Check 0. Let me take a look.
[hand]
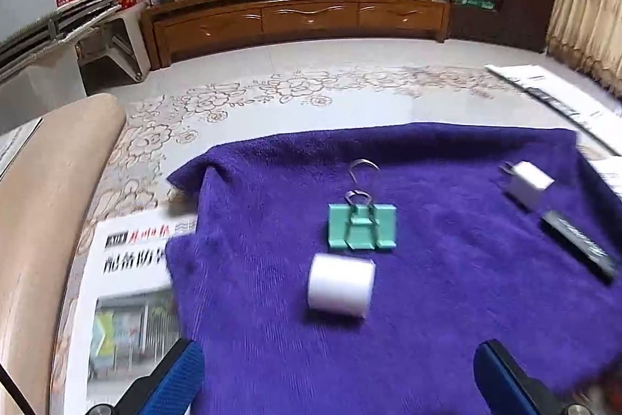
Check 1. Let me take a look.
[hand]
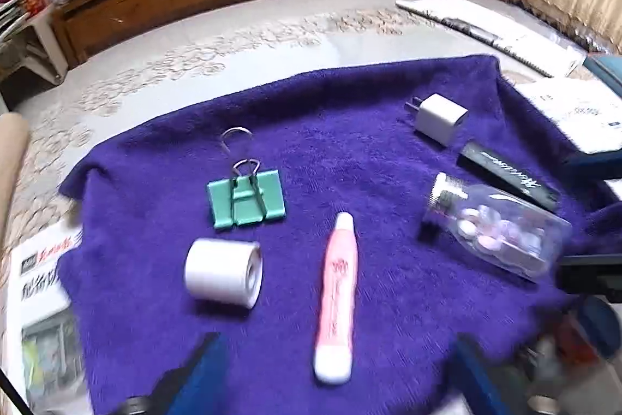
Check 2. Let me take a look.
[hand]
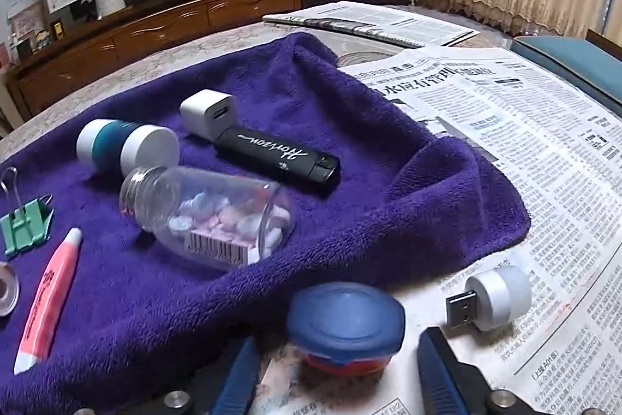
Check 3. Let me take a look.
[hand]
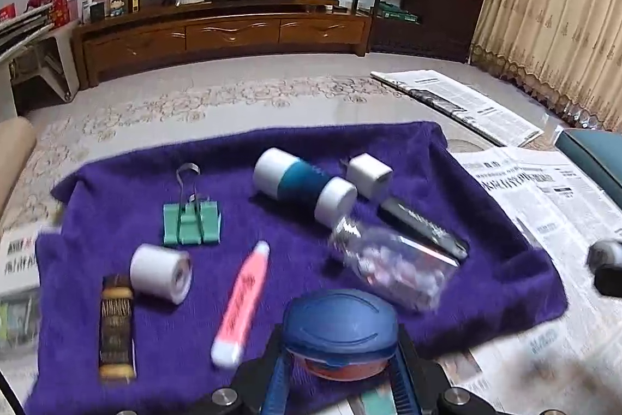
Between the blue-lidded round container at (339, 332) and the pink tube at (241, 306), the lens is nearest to the blue-lidded round container.
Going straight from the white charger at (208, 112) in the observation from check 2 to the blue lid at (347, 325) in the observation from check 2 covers 16 centimetres.
